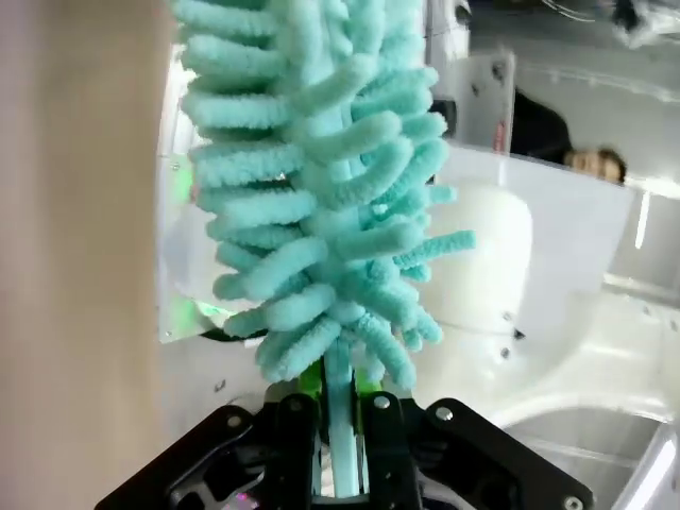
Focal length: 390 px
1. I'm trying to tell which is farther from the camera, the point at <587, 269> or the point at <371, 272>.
The point at <587, 269>
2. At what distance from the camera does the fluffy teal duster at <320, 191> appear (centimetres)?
9.8 centimeters
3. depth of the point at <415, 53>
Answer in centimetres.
10.4 centimeters
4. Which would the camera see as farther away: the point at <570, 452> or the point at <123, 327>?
The point at <570, 452>
